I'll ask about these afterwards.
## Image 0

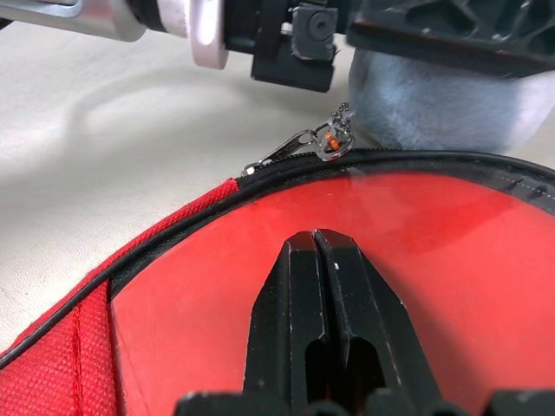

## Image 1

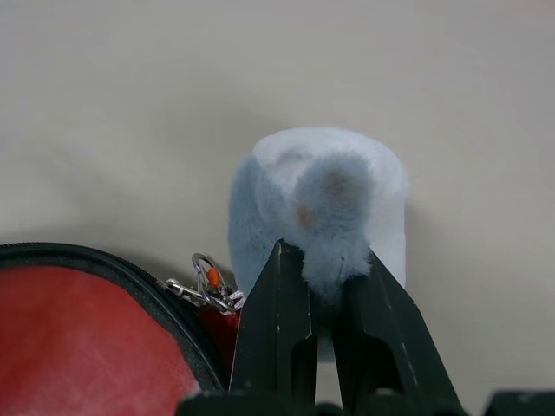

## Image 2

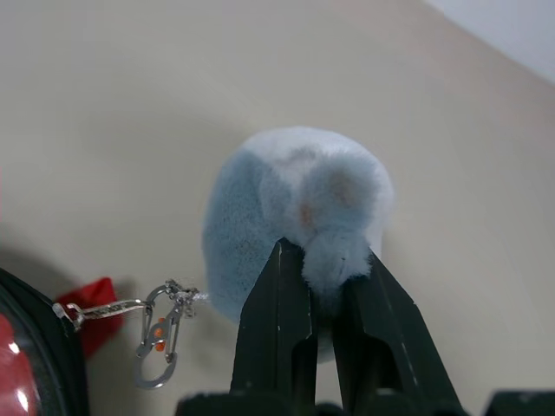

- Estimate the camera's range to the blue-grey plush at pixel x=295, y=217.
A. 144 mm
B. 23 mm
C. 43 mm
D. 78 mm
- D. 78 mm
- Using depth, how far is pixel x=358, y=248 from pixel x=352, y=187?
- 13 mm
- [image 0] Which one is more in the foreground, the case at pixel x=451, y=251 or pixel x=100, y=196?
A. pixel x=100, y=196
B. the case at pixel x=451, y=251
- B. the case at pixel x=451, y=251
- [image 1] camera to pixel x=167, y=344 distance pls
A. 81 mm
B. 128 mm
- B. 128 mm
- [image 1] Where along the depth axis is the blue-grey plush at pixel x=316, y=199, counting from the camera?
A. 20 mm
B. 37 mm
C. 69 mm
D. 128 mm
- C. 69 mm
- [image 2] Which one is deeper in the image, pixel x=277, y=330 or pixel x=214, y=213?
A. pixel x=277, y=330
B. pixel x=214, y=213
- B. pixel x=214, y=213
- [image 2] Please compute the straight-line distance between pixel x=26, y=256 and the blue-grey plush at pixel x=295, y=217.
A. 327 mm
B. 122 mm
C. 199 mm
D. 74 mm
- B. 122 mm
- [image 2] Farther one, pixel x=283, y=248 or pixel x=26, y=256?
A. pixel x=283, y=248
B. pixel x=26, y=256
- B. pixel x=26, y=256
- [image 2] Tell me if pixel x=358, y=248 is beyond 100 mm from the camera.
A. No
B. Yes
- A. No
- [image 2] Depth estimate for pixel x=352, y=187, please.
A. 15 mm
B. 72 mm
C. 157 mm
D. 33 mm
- B. 72 mm
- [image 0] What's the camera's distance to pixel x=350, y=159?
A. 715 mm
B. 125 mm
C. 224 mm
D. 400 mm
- B. 125 mm
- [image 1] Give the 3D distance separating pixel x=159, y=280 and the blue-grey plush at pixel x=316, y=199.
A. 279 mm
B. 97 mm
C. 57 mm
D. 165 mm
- B. 97 mm
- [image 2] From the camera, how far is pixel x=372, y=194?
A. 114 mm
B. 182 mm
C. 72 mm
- C. 72 mm
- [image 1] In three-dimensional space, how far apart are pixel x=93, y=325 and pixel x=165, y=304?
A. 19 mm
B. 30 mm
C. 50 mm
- B. 30 mm
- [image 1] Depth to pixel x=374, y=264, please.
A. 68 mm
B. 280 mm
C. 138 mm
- A. 68 mm
